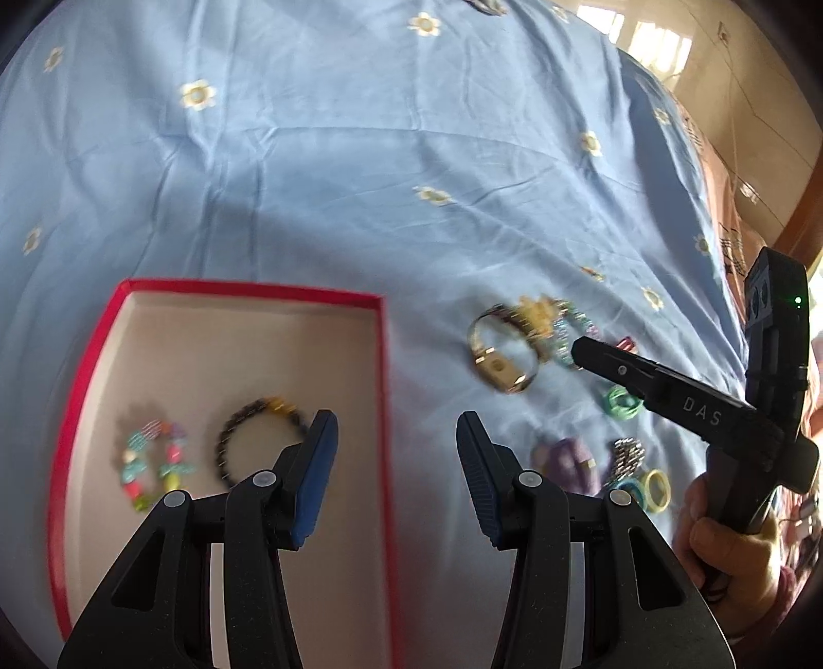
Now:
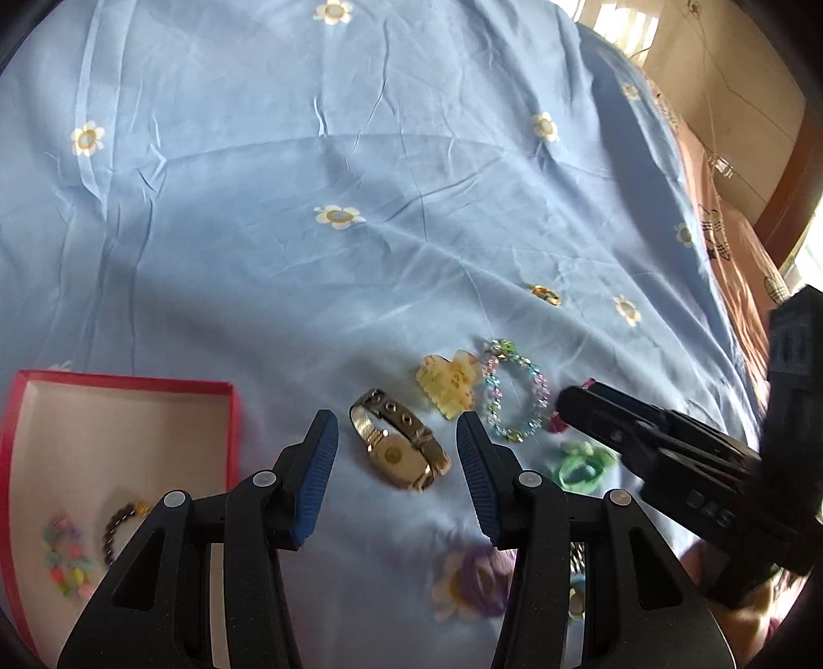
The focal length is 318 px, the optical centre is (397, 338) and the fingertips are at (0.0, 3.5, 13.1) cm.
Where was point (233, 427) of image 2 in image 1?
[383, 332]
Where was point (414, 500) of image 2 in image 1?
[513, 401]
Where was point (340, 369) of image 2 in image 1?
[454, 302]
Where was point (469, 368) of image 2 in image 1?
[548, 308]
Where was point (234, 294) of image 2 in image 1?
[361, 239]
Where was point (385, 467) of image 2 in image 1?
[492, 374]
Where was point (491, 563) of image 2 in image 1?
[573, 454]
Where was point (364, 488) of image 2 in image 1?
[477, 388]
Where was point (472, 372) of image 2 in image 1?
[550, 312]
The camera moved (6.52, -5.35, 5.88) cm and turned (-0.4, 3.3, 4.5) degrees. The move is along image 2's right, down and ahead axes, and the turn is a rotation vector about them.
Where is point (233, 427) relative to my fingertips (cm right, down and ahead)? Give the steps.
In image 1: (383, 332)
Lens distortion: too large to triangulate
Depth ~ 14.8 cm
Right of the camera ~ -8.7 cm
Down from the camera ~ 4.7 cm
Offset = (right, down, depth) - fingertips = (-8.7, 4.7, 14.8) - (0.0, 3.5, 13.1) = (-8.7, 1.2, 1.7) cm
Would the fingertips close on that exact spot? no
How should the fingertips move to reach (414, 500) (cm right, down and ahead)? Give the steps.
In image 1: (513, 401)
Lens distortion: too large to triangulate
Depth ~ 16.2 cm
Right of the camera ~ 1.0 cm
Down from the camera ~ 9.1 cm
Offset = (right, down, depth) - fingertips = (1.0, 9.1, 16.2) - (0.0, 3.5, 13.1) = (1.0, 5.6, 3.1) cm
Would the fingertips close on that exact spot? no
